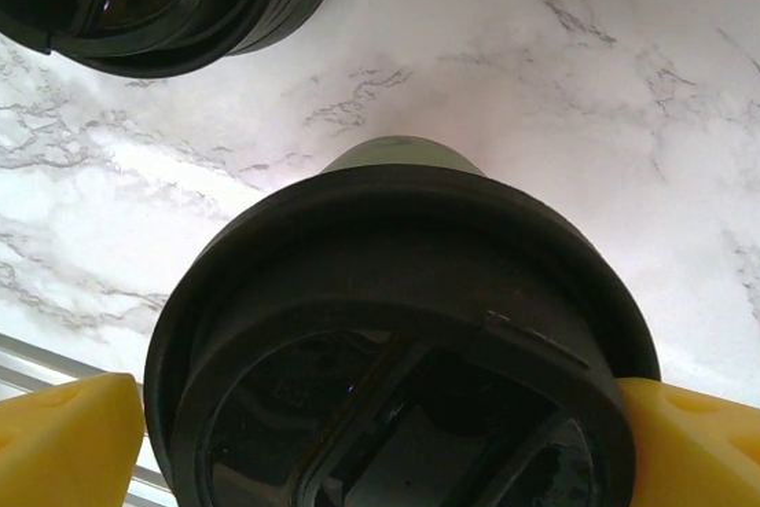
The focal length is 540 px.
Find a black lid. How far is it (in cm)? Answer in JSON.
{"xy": [397, 341], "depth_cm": 7.2}
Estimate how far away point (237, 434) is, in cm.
8.0
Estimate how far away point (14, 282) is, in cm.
24.1
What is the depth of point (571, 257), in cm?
8.5
